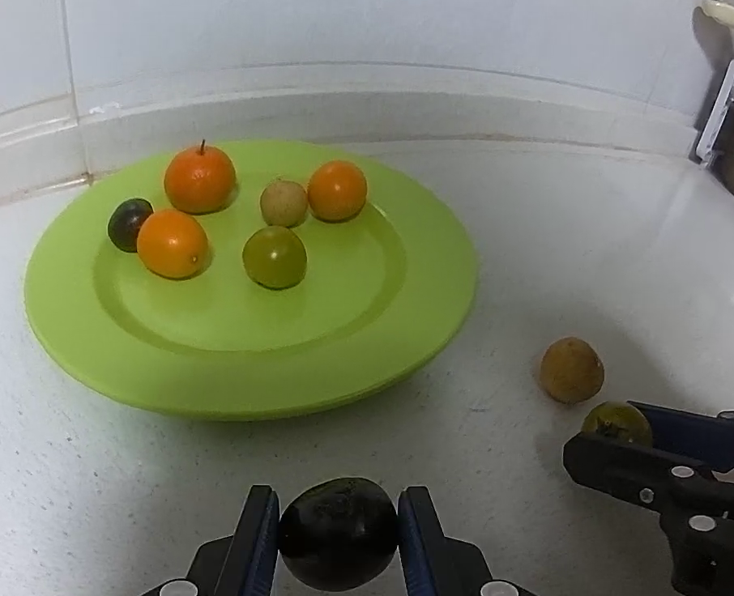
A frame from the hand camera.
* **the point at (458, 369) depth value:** 21 cm
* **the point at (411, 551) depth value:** 9 cm
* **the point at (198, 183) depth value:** 25 cm
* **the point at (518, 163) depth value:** 40 cm
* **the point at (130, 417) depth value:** 17 cm
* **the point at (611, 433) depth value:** 16 cm
